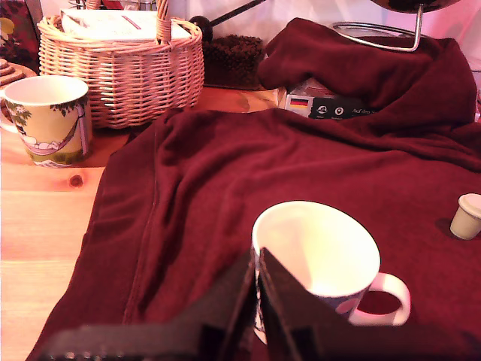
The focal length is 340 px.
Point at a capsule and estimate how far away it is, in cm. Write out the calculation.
Pixel: (470, 215)
Endpoints: (465, 194), (465, 239)
Size in the image = 239 - 194 = 45 px
Physical size ~ 4.1 cm
Depth = focal length * physical size / size in the image = 340 * 4.1 / 45 = 31.0 cm
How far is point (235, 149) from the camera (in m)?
0.391
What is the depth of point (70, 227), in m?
0.304
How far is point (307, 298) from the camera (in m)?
0.087
